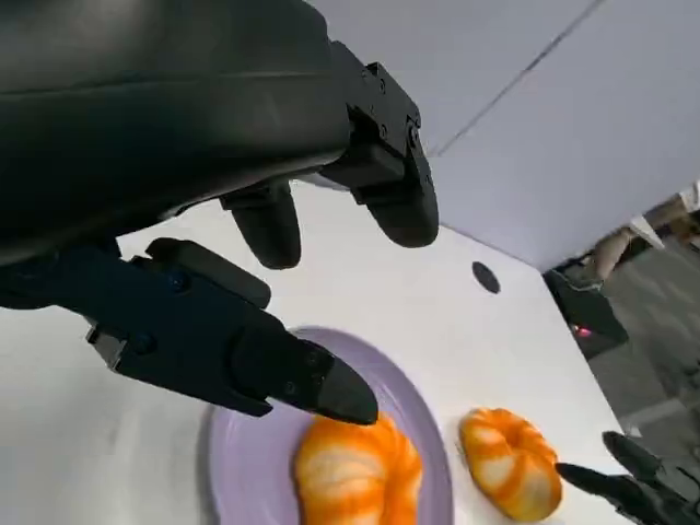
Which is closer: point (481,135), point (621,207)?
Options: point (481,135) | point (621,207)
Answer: point (481,135)
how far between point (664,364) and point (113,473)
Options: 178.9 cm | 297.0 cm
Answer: 297.0 cm
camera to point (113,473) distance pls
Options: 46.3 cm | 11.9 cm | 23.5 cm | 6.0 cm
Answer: 23.5 cm
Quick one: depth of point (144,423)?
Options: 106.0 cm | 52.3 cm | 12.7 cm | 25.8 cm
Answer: 25.8 cm
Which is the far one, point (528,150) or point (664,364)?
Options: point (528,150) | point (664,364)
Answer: point (664,364)
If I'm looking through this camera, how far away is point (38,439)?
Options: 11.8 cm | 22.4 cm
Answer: 22.4 cm
